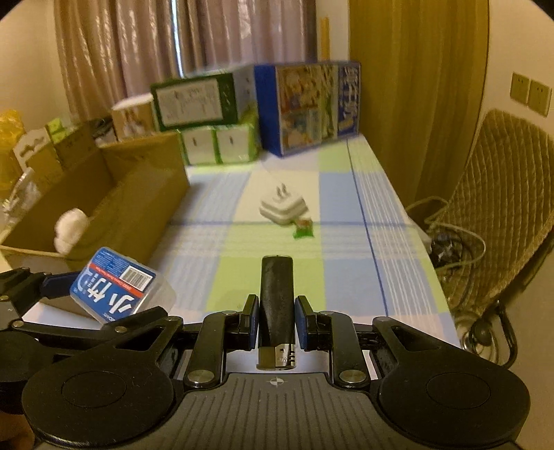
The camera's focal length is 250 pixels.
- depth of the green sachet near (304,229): 41.1 cm.
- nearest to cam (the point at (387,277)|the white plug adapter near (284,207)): The point at (387,277).
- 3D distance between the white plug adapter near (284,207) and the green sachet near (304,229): 4.8 cm.
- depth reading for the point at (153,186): 38.1 cm.
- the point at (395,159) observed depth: 79.7 cm.
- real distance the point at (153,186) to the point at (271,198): 19.8 cm.
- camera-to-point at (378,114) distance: 69.6 cm.
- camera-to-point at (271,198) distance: 43.0 cm.
